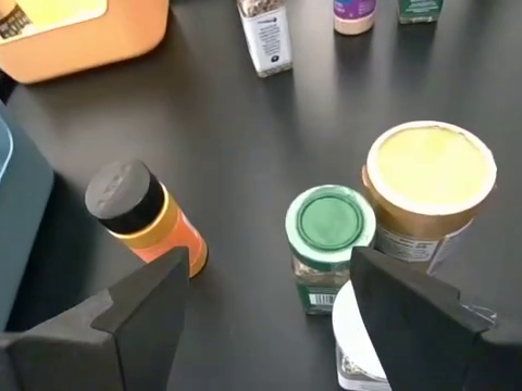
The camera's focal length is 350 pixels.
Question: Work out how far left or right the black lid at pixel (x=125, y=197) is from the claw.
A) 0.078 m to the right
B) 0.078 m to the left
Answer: B

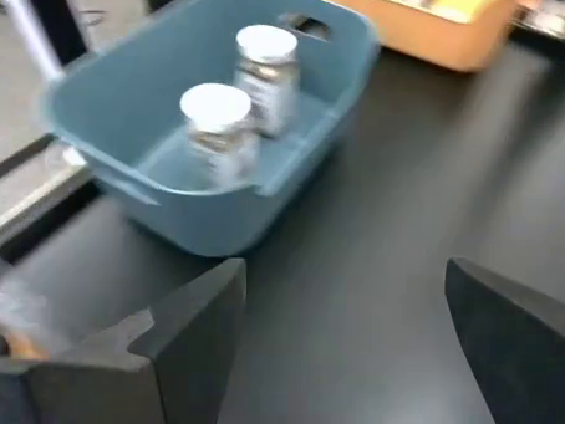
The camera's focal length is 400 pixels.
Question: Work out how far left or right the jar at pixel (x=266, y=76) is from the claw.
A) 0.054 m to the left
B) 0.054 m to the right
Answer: A

